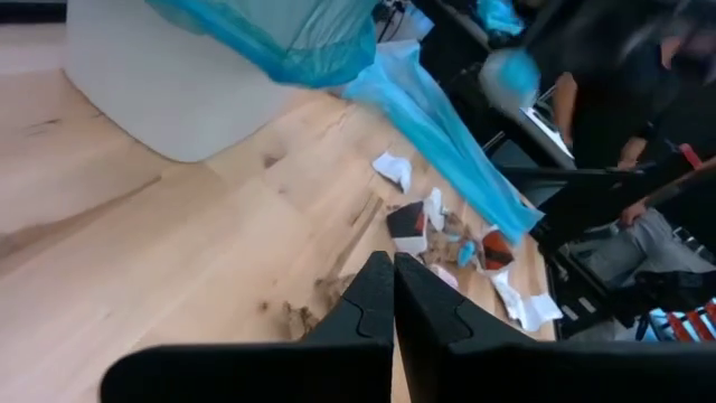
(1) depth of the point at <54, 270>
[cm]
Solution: 22.3 centimeters.
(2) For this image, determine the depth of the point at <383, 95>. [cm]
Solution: 66.2 centimeters.
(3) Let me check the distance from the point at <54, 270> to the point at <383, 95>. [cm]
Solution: 55.1 centimeters.
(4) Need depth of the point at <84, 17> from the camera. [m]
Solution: 0.272 meters.
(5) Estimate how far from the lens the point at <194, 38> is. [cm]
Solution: 24.6 centimeters.
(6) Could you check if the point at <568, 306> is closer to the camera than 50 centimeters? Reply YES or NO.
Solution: NO.
